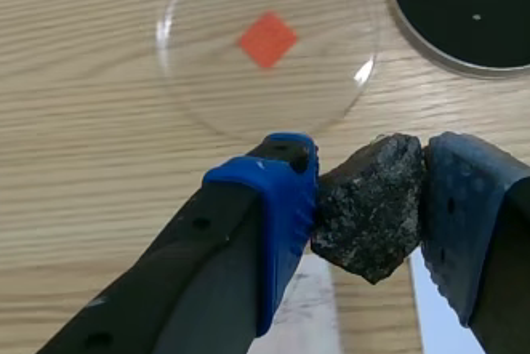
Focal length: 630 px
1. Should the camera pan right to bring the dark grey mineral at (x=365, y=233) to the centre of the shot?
yes
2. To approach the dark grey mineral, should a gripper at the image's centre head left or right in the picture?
right
